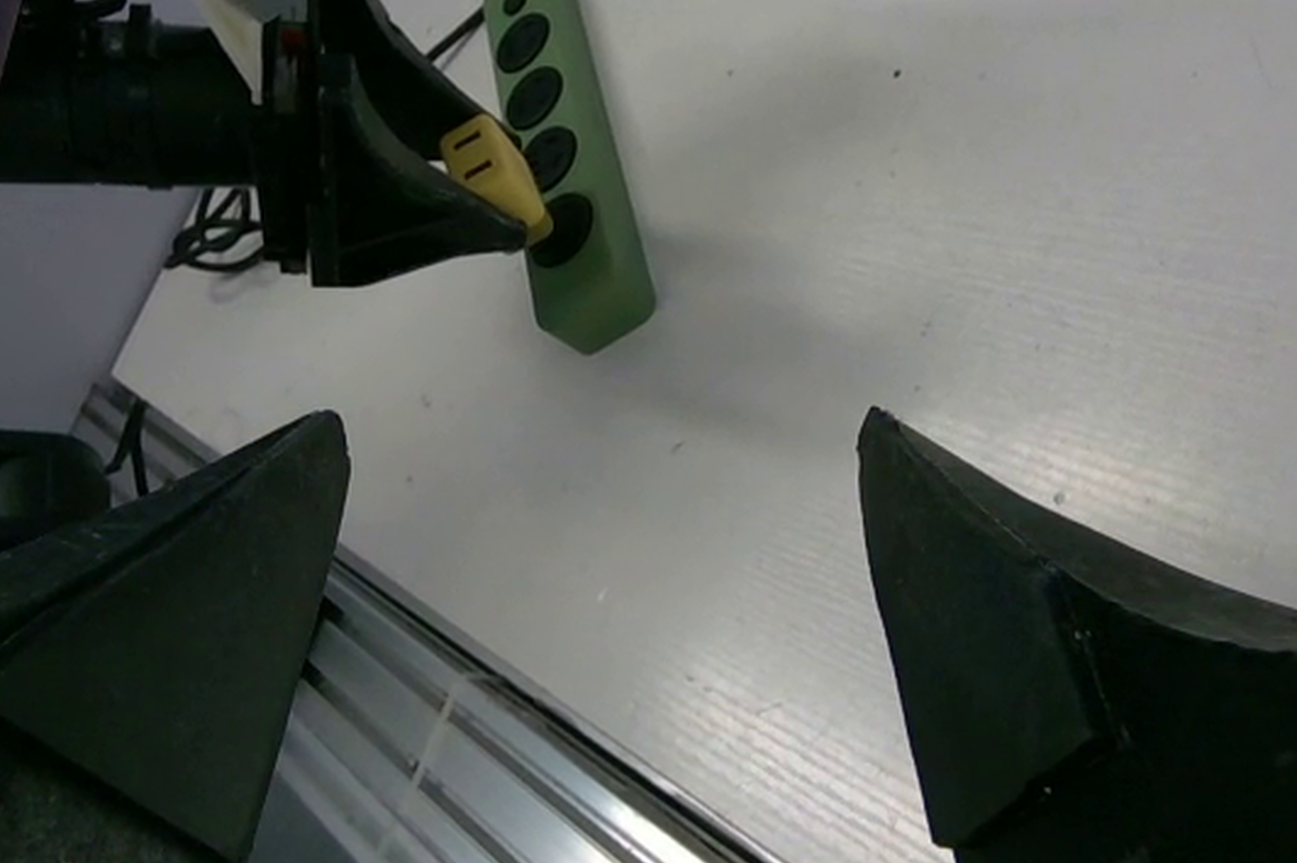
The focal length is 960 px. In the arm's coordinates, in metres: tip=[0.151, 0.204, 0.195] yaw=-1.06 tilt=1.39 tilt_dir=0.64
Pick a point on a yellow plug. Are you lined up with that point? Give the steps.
Yellow plug: pixel (479, 154)
Spot straight below the gripper: (1011, 618)
Error right in the picture ≈ -0.153 m
Error up in the picture ≈ 0.188 m
Picture right, in the arm's axes = (cos(yaw), sin(yaw)) = (cos(-1.06), sin(-1.06)) = (0.489, -0.872)
Picture up, in the arm's axes = (-sin(yaw), cos(yaw)) = (0.872, 0.489)
Move = error right * picture right + error up * picture up = -0.153 * (0.489, -0.872) + 0.188 * (0.872, 0.489) = (0.089, 0.225) m
New position = tip + move = (0.151, 0.204) + (0.089, 0.225) = (0.240, 0.429) m
Distance to move = sqrt(0.089^2 + 0.225^2) = 0.242 m
Lined up (within 0.02 m)? 0.242 >= 0.02, so no
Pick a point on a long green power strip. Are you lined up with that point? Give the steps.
Long green power strip: pixel (593, 291)
Spot straight below the gripper: (1011, 618)
Error right in the picture ≈ -0.141 m
Error up in the picture ≈ 0.145 m
Picture right, in the arm's axes = (cos(yaw), sin(yaw)) = (cos(-1.06), sin(-1.06)) = (0.489, -0.872)
Picture up, in the arm's axes = (-sin(yaw), cos(yaw)) = (0.872, 0.489)
Move = error right * picture right + error up * picture up = -0.141 * (0.489, -0.872) + 0.145 * (0.872, 0.489) = (0.057, 0.194) m
New position = tip + move = (0.151, 0.204) + (0.057, 0.194) = (0.208, 0.398) m
Distance to move = sqrt(0.057^2 + 0.194^2) = 0.202 m
Lined up (within 0.02 m)? 0.202 >= 0.02, so no
